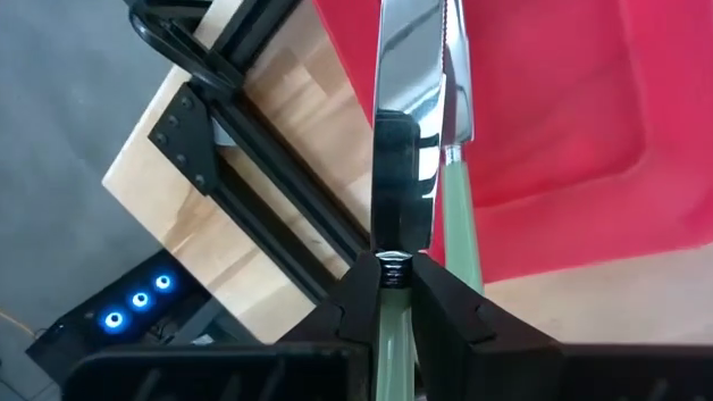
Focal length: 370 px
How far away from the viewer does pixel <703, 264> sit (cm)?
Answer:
21.3 cm.
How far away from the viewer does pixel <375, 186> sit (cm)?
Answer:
10.1 cm.
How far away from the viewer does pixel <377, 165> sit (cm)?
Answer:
10.1 cm.
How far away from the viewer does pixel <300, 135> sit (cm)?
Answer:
25.9 cm.
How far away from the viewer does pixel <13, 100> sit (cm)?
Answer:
158.9 cm.
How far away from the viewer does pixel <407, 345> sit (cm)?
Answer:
9.9 cm.
